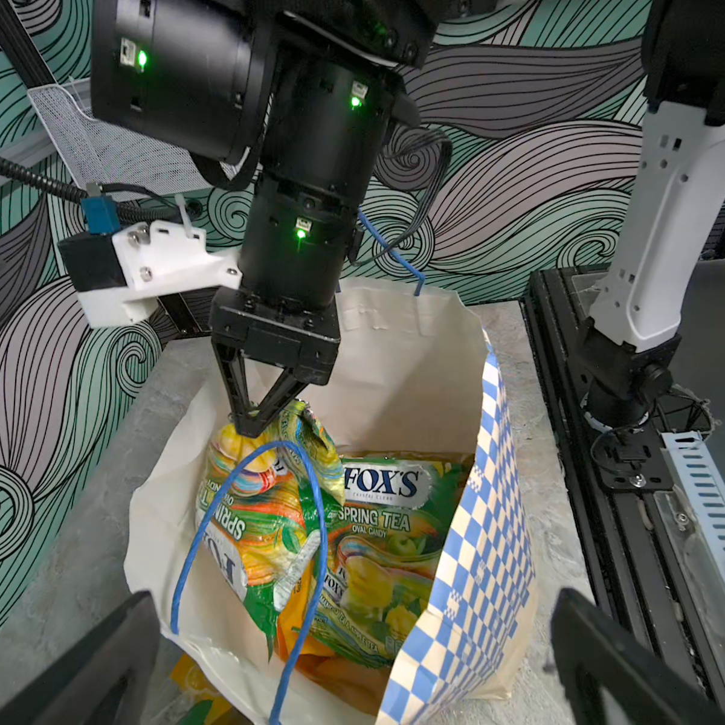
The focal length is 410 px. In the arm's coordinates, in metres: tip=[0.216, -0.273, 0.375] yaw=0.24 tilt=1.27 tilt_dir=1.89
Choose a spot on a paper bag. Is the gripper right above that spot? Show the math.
Paper bag: pixel (416, 394)
Spot straight below the gripper: (425, 709)
Offset right in the image ≈ 0.014 m, after correcting for the viewing angle (in raw pixels, the point is left of the landing spot)
Offset up in the image ≈ 0.254 m
Image right, in the arm's axes = (cos(yaw), sin(yaw)) = (cos(0.24), sin(0.24)) = (0.971, 0.238)
Image up, in the arm's axes = (-sin(yaw), cos(yaw)) = (-0.238, 0.971)
Move = offset right * image right + offset up * image up = 0.014 * (0.971, 0.238) + 0.254 * (-0.238, 0.971) = (-0.047, 0.250) m
Target = tip + move = (0.216, -0.273) + (-0.047, 0.250) = (0.169, -0.023) m
Length of the move = sqrt((-0.047)^2 + 0.250^2) = 0.254 m
Lined up (within 0.02 m)? 0.254 >= 0.02, so no
